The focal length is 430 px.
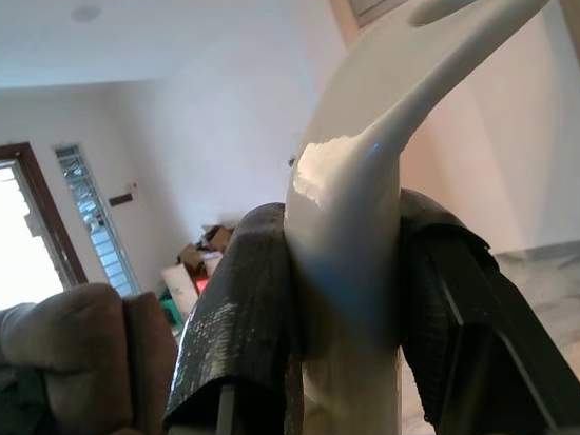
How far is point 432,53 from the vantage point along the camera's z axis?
62mm

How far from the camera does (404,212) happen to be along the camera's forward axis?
0.076 meters

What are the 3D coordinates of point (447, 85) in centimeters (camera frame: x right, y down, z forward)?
(2.3, -2.0, 6.2)

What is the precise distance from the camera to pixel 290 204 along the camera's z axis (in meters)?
0.073

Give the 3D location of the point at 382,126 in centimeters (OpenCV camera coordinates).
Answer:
(1.3, -1.3, 6.1)

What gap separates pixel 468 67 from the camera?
63mm

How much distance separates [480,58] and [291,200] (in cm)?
3.7

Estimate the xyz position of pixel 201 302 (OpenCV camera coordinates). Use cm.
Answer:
(-1.3, 1.2, 6.2)

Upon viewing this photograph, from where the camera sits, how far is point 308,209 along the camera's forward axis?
68mm

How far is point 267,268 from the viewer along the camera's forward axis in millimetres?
64

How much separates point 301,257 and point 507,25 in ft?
0.154

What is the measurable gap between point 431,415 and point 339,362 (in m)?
0.017

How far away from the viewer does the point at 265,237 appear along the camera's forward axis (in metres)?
0.071

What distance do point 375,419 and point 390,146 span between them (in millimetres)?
55

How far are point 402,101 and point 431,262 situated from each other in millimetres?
24

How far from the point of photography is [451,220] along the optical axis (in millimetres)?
73

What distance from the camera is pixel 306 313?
0.242ft
